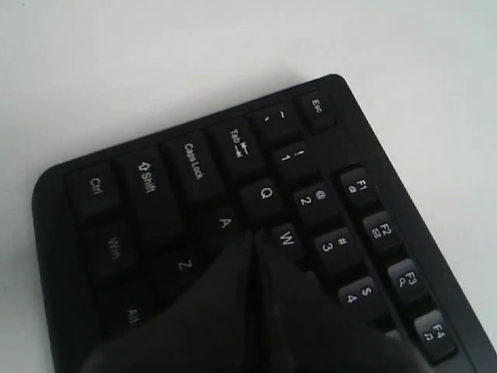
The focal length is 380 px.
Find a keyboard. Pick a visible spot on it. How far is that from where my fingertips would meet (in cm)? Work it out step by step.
Where the fingertips would meet: pixel (252, 278), depth: about 12.0 cm
Keyboard: pixel (135, 215), depth: about 14.3 cm
Ahead = object depth - fingertip depth = 14.3 - 12.0 = 2.3 cm
Right of the fingertips: about -4.4 cm
Down from the fingertips: about -1.7 cm
Distance = sqrt(ahead^2 + right^2 + down^2) = sqrt(2.3^2 + (-4.4)^2 + (-1.7)^2) = 5.2 cm
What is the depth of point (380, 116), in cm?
18.6
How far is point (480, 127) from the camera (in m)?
0.188
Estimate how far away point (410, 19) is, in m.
0.208
